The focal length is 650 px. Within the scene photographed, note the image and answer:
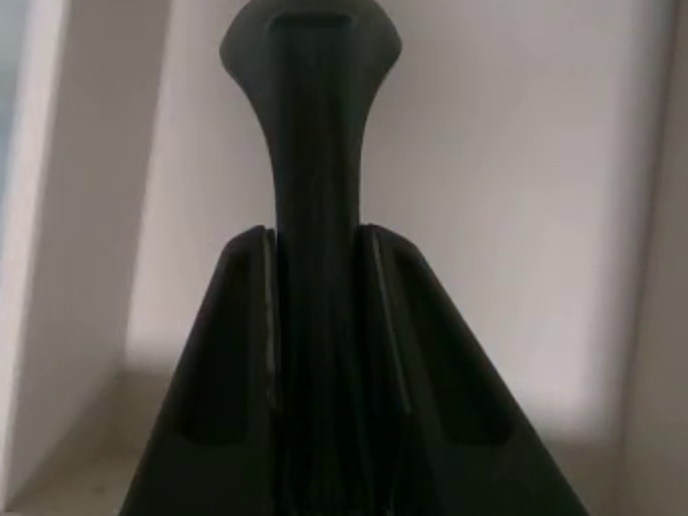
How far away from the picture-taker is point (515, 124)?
0.398 meters

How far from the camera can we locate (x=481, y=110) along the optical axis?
0.399 meters

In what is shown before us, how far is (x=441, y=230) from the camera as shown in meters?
0.404

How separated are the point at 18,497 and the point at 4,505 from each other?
1.3 centimetres

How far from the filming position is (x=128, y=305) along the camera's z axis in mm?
422

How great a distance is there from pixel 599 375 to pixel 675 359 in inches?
2.71

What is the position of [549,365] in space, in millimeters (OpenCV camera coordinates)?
(123, 65, 410)

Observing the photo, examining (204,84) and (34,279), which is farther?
(204,84)

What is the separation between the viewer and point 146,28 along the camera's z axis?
38.1 cm

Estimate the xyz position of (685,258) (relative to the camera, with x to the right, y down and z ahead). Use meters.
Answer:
(0.168, 0.000, 0.345)

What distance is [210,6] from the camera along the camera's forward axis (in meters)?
0.416

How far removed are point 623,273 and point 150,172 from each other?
0.298 meters

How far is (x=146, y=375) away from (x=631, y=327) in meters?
0.303

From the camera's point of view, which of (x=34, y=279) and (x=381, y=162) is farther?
(x=381, y=162)

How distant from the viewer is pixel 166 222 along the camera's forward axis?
0.422 metres

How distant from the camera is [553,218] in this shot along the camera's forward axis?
1.318 feet

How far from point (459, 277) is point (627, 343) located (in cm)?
10.3

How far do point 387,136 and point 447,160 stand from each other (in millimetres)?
39

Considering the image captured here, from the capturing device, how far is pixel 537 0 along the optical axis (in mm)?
396

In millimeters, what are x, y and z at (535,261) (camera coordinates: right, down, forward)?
(113, 2, 404)
